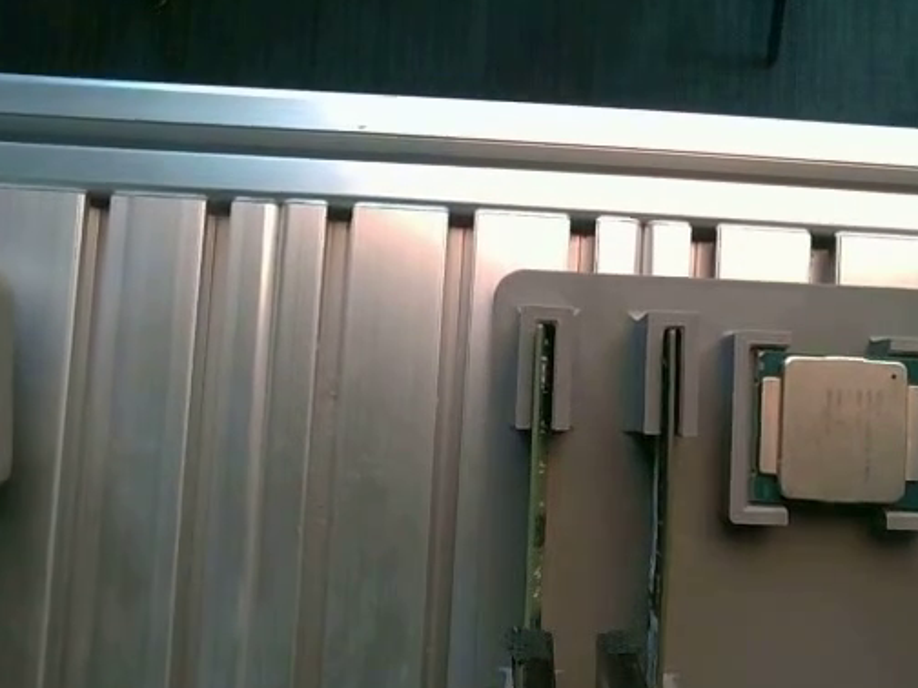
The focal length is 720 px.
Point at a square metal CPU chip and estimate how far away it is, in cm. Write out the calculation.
Position in the image: (844, 404)
Edge pixels: (841, 503), (846, 357)
Span in pixels = sqrt((846 - 841)^2 + (503 - 357)^2) = 146 px
Physical span ≈ 4.3 cm
Distance = focal length * physical span / span in pixels = 720 * 4.3 / 146 = 21.2 cm
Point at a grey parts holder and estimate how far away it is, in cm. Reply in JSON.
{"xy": [847, 619], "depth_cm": 22.2}
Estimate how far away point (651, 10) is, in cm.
109.5
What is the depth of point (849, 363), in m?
0.21
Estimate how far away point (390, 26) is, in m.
1.08
